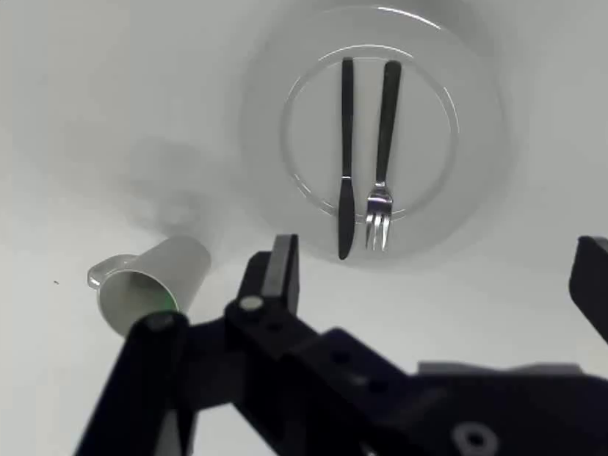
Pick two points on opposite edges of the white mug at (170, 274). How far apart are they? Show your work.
Actual span ≈ 12.4 cm
Edge pixels: (97, 304), (210, 259)
Span in the image = √((210 − 97)² + (304 − 259)²) = 122 px
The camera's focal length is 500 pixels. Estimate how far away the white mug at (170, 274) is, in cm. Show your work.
Depth = focal length × actual span / span in the image = 500 × 12.4 / 122 = 50.8 cm
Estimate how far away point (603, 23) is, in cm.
44.3
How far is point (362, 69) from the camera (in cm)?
48.2
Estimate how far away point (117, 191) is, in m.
0.580
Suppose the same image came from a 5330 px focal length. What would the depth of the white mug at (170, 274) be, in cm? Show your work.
Depth = focal length × actual span / span in the image = 5330 × 12.4 / 122 = 541.7 cm
